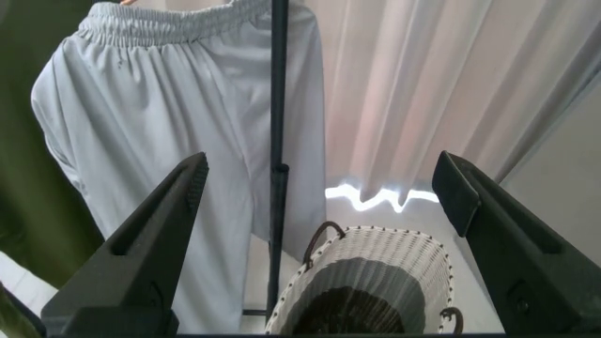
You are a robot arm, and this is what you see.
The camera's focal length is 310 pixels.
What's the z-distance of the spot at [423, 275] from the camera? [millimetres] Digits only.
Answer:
865
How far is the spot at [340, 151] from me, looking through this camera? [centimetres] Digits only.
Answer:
137.3
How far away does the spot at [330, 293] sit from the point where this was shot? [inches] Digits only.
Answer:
39.1
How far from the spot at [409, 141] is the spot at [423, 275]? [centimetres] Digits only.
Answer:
61.3
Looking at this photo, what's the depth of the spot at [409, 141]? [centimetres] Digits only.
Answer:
129.0
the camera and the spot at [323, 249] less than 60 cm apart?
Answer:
No
